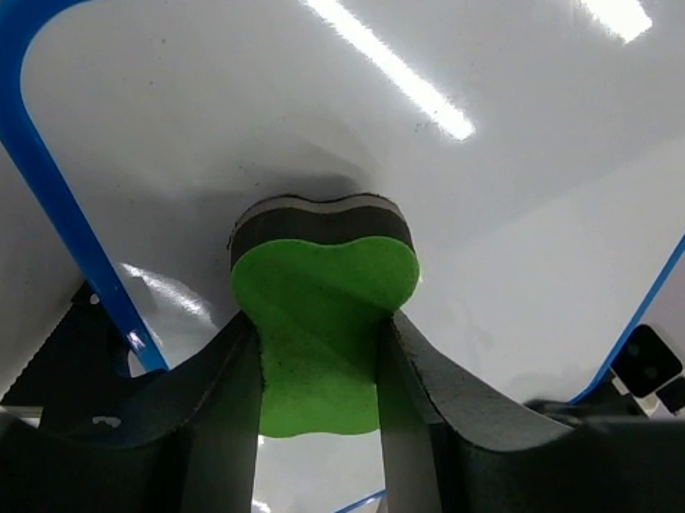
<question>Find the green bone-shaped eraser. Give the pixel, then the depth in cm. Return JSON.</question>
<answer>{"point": [319, 326], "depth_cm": 13}</answer>
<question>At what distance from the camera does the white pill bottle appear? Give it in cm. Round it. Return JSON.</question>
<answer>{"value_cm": null}</answer>
